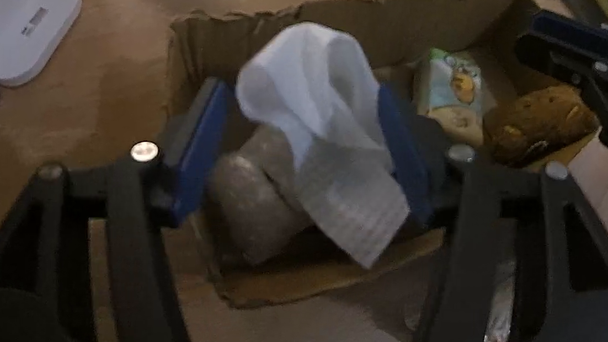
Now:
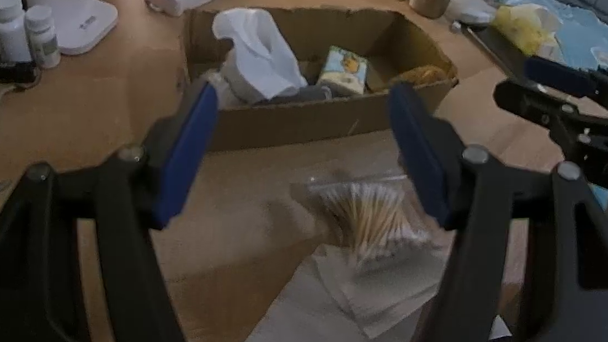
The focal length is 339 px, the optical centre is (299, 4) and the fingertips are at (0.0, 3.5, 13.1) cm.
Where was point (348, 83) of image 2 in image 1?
[465, 126]
